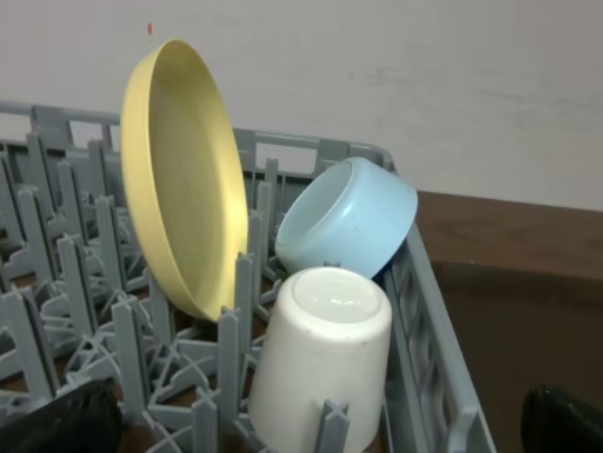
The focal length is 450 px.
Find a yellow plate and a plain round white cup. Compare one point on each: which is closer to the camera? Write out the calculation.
Yellow plate: at (182, 170), depth ≈ 32.5 cm
Plain round white cup: at (327, 343), depth ≈ 20.7 cm
Compare the depths: 20.7 < 32.5
Answer: plain round white cup
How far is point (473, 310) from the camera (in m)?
0.404
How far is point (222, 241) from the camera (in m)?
0.371
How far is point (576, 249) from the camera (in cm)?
53.2
